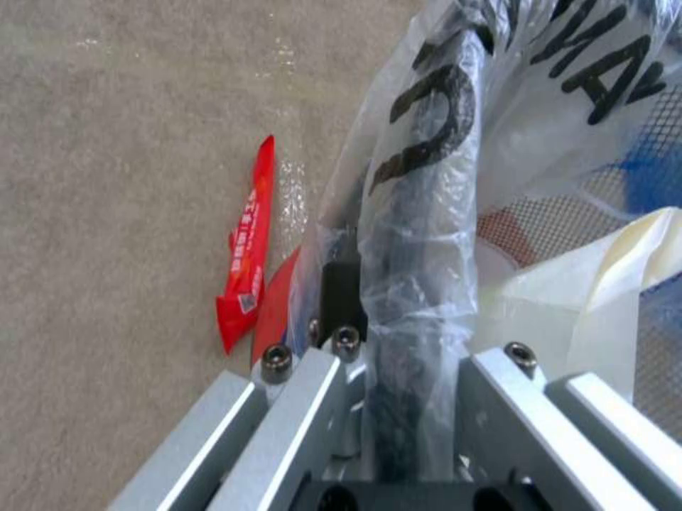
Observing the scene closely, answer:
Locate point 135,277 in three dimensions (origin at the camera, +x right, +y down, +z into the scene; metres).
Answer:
(-0.248, 0.021, 0.418)

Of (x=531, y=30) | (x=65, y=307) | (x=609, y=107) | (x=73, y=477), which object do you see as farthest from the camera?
(x=65, y=307)

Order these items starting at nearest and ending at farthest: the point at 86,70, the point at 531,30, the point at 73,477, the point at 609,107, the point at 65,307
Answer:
the point at 531,30, the point at 609,107, the point at 73,477, the point at 65,307, the point at 86,70

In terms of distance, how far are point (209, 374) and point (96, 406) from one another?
0.114 metres

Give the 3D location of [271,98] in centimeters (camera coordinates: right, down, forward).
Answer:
(-11.3, -19.5, 57.5)

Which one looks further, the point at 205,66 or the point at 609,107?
the point at 205,66

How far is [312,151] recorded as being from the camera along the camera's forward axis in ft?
1.851

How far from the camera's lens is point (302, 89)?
60.3 centimetres

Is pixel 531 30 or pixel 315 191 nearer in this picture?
pixel 531 30

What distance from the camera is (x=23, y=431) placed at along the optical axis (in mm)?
339

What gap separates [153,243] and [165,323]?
8.4 centimetres

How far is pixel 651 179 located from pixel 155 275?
0.461 meters

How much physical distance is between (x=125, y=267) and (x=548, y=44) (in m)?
0.452

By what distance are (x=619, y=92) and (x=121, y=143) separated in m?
0.532

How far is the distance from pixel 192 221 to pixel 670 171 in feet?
1.524

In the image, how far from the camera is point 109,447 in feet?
1.166

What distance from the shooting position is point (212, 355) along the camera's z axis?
1.364 ft

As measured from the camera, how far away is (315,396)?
78 mm

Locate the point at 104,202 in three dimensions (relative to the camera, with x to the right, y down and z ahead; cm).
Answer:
(-29.9, -4.9, 43.6)

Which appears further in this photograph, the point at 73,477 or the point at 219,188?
the point at 219,188

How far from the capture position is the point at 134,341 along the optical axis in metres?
0.395

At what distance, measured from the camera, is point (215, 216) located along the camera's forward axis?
476 mm

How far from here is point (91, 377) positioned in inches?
14.60
